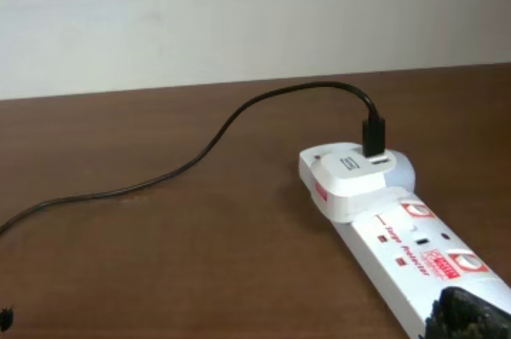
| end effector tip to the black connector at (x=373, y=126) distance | 26.0 cm |
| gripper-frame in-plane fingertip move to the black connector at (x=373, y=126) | 10.9 cm to the right / 5.7 cm down |
